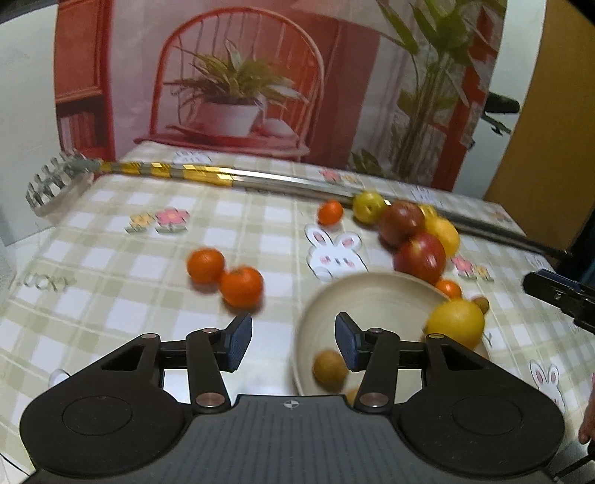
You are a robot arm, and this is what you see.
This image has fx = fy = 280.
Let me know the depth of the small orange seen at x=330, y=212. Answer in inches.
Roughly 14.0 inches.
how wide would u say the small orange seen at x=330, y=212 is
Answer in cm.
Roughly 3.3 centimeters.
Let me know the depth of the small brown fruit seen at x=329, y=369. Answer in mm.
Estimated at 189 millimeters.
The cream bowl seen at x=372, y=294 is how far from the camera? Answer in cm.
Maybe 27.4 centimeters.
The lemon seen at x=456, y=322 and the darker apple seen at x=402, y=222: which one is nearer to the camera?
Going with the lemon.
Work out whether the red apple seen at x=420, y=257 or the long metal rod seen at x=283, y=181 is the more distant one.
The long metal rod lies farther out.
